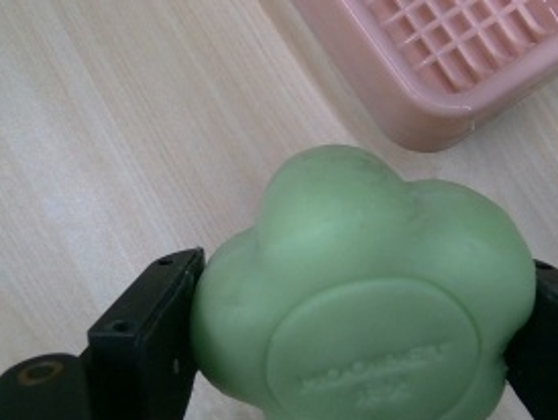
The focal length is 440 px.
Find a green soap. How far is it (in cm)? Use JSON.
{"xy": [365, 302], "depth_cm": 6.9}
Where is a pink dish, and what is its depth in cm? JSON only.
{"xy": [438, 60], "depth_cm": 15.9}
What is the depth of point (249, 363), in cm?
7.5
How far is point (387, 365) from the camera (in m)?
0.074
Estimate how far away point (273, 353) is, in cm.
7.3
